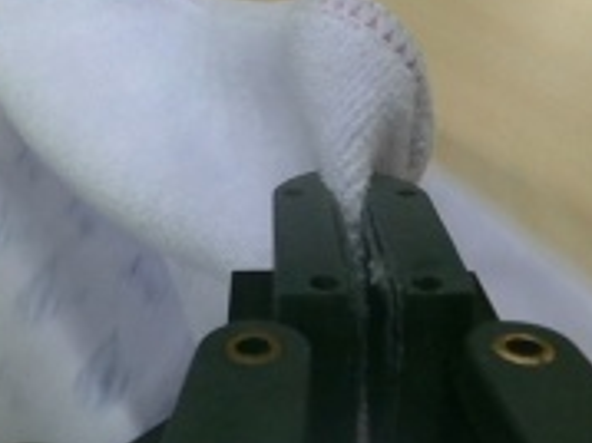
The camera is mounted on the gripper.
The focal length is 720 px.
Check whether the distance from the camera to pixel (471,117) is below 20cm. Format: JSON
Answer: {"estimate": false}
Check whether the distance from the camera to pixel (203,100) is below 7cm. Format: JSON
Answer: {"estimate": false}
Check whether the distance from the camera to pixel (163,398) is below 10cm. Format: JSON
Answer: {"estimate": false}
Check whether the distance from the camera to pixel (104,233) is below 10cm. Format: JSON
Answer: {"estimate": false}
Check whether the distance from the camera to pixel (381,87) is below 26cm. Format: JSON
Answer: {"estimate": true}
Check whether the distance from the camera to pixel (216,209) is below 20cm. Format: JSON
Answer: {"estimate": true}
